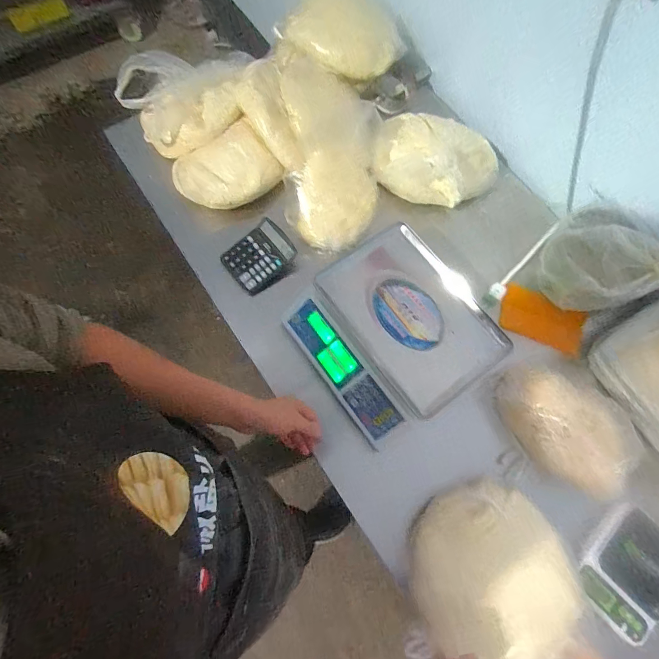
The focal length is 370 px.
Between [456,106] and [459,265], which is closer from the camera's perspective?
[459,265]

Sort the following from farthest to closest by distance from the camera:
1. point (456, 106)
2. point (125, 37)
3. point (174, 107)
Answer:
point (125, 37)
point (456, 106)
point (174, 107)

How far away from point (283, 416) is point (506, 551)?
42.7cm

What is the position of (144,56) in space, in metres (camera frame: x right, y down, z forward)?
(-0.419, -0.617, 0.847)

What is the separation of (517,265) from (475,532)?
1.815ft

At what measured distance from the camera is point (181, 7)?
1.941 meters

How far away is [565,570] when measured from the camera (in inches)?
23.41

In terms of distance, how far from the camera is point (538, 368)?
748 mm

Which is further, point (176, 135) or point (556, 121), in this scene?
point (556, 121)

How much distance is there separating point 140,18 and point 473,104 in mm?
2090

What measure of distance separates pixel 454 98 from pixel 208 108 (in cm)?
70.0

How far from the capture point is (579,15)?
90.5cm

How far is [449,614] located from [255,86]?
1112 millimetres

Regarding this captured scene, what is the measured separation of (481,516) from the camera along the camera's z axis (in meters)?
0.629

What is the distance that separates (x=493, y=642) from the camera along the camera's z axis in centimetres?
60.0

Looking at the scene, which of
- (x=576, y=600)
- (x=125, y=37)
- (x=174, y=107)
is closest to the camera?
(x=576, y=600)

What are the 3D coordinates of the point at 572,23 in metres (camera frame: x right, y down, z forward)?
(0.598, -0.751, 0.920)

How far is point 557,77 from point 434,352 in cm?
94.2

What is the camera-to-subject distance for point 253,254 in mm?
831

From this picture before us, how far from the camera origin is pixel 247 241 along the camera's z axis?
840 mm

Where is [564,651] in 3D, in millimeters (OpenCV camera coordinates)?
(368, 506, 587)

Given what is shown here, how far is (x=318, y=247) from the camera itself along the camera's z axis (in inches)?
32.96

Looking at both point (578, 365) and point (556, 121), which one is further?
point (556, 121)
